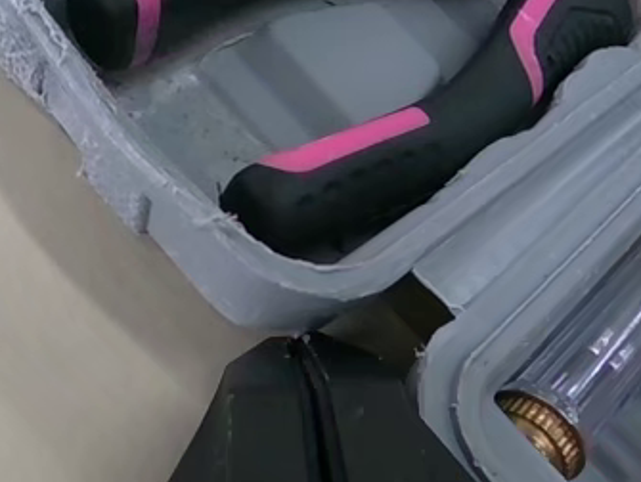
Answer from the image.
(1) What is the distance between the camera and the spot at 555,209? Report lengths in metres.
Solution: 0.110
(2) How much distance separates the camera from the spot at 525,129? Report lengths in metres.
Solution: 0.126
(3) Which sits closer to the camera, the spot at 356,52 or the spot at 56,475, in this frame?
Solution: spot at 56,475
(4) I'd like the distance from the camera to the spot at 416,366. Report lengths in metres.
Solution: 0.089
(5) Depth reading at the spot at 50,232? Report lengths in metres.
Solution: 0.098
